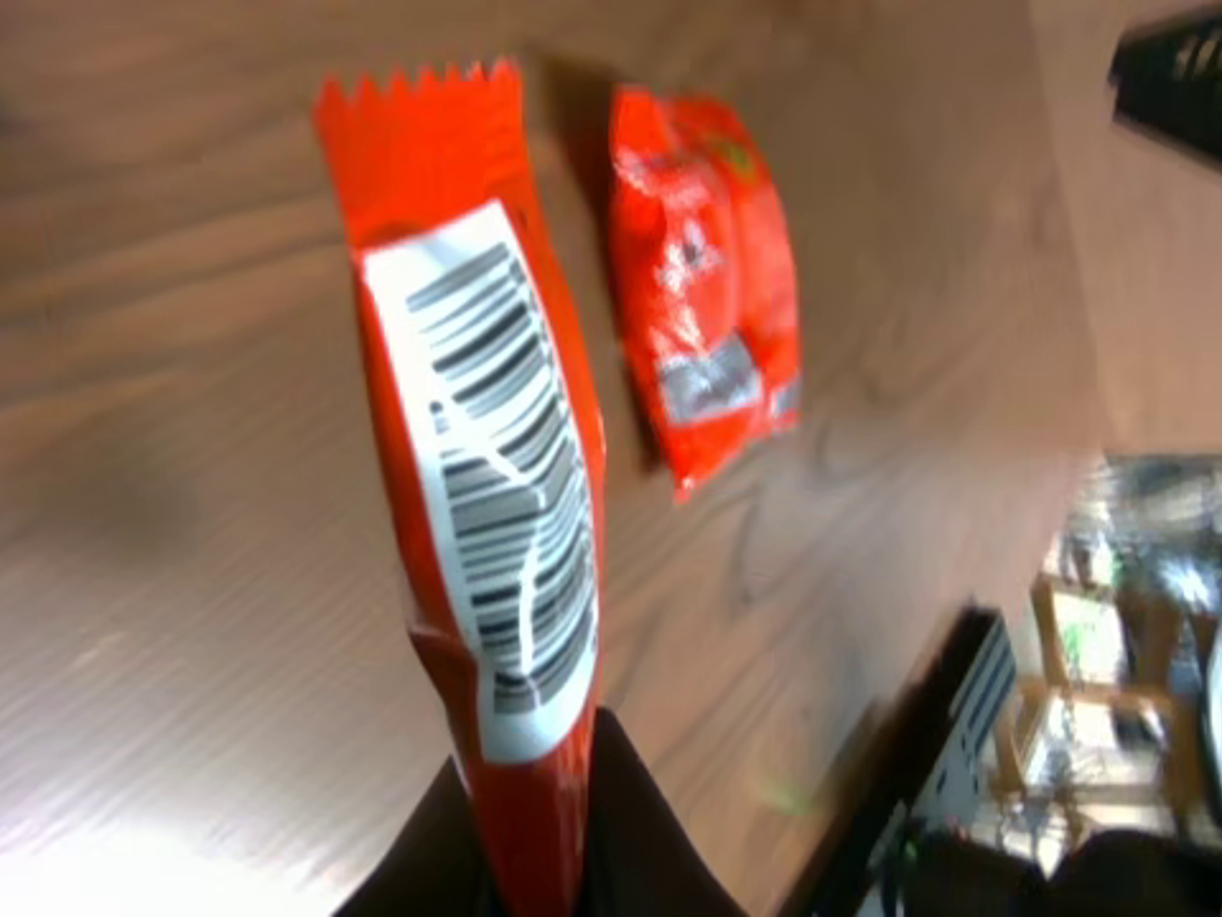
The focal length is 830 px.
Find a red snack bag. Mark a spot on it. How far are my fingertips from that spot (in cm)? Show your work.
Where the fingertips would meet: pixel (524, 752), depth ≈ 9.5 cm
Red snack bag: pixel (706, 271), depth ≈ 33.0 cm
Ahead = object depth - fingertip depth = 33.0 - 9.5 = 23.5 cm
Right of the fingertips ≈ 7.0 cm
Down from the fingertips ≈ -10.9 cm
Distance = √(ahead² + right² + down²) = √(23.5² + 7.0² + (-10.9)²) = 26.8 cm
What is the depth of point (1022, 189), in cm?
65.2
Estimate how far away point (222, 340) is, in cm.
23.7
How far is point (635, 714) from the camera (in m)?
0.349
